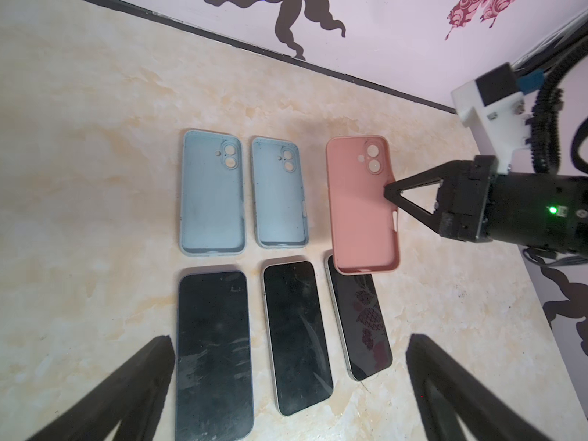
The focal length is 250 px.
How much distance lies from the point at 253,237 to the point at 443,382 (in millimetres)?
250

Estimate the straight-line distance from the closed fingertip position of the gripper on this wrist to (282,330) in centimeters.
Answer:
20.2

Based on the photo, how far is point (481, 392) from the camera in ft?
0.234

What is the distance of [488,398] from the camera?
7.0 centimetres

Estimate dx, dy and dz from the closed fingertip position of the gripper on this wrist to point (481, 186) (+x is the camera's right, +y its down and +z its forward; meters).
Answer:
(0.149, -0.072, 0.099)

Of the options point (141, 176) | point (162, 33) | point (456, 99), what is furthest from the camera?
point (162, 33)

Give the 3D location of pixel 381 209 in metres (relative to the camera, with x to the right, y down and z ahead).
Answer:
(0.102, -0.013, 0.290)

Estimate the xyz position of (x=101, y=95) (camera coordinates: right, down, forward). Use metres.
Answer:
(-0.225, -0.137, 0.277)

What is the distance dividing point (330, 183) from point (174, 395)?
9.93 inches

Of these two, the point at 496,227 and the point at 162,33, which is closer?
the point at 496,227

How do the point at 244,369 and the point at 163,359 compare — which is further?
the point at 244,369

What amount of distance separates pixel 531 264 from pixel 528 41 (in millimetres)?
491

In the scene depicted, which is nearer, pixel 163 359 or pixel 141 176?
pixel 163 359

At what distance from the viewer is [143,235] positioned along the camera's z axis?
257 mm

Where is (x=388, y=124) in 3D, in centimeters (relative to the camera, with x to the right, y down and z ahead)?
(19.7, -18.9, 51.1)

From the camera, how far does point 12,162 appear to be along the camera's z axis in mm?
225

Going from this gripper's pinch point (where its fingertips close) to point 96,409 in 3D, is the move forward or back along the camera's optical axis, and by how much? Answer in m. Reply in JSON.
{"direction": "back", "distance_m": 0.041}

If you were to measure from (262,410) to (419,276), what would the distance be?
30.3cm

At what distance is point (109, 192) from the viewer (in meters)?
0.254

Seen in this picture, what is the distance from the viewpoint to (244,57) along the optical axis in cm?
39.1

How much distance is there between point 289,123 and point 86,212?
0.286m

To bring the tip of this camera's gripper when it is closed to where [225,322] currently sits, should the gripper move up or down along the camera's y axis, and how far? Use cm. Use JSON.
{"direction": "down", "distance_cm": 5.2}

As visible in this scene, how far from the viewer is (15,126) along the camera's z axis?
0.234m

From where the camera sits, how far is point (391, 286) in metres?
0.385

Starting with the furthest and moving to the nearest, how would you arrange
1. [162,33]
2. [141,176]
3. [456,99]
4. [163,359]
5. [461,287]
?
[461,287] > [162,33] > [141,176] > [456,99] > [163,359]

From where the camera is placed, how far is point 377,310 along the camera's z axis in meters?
0.351

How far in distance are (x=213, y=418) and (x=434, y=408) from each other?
22.2 cm
